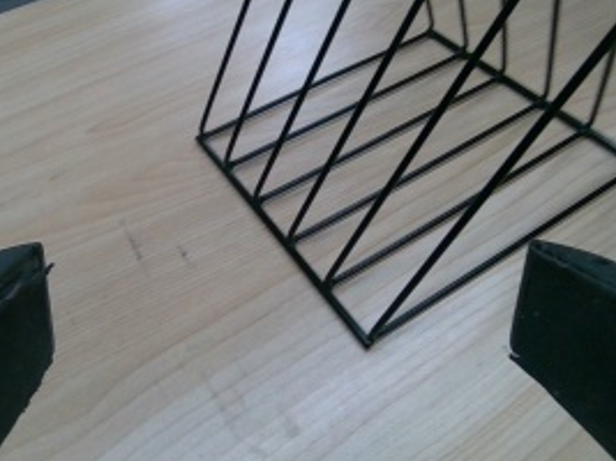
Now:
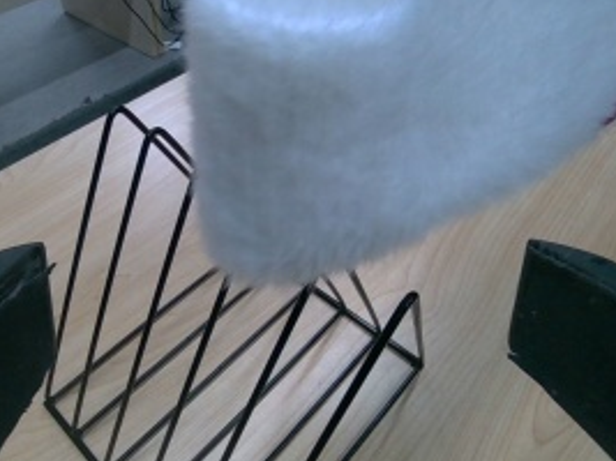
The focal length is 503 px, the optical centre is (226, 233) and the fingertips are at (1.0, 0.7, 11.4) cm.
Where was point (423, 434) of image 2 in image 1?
out of view
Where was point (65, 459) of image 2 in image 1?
[215, 186]
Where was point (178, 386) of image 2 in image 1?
[329, 148]
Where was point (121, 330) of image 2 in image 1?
[276, 91]
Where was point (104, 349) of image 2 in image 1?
[260, 103]
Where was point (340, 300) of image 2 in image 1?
[542, 94]
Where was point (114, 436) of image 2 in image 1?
[264, 175]
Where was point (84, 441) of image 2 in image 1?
[234, 174]
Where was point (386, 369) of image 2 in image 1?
[592, 165]
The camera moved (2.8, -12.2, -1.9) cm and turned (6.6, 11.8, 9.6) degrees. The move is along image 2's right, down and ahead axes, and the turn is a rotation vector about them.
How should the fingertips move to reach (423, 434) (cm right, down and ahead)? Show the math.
In image 1: out of view, so can't triangulate
Depth by eye ≈ 30.1 cm
Right of the camera ≈ 11.9 cm
Down from the camera ≈ 12.2 cm
Offset = (right, down, depth) − fingertips = (11.9, 12.2, 30.1) − (1.0, 0.7, 11.4) = (10.9, 11.5, 18.7) cm
Between the fingers? no
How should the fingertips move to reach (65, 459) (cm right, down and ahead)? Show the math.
In image 1: (215, 186)
Lens distortion: small
With the camera's turn undone = (215, 186) rotated by (-6.6, -11.8, -9.6) degrees = (107, 255)
Shift in y = 255 − 459 = -204 px
Pixels from centre = 255 − 233 = 22 px
Depth = (focal length × move down − pixels from centre × move ahead) / shift = (503 × (-12.2) − 22 × (-1.9)) / (-204) = (-6136.6 − (-41.8)) / (-204) = -6094.8 / (-204) = 29.9 cm
Right of the camera ≈ -9.6 cm
Down from the camera ≈ 13.6 cm
Offset = (right, down, depth) − fingertips = (-9.6, 13.6, 29.9) − (1.0, 0.7, 11.4) = (-10.6, 12.9, 18.5) cm
Between the fingers? no
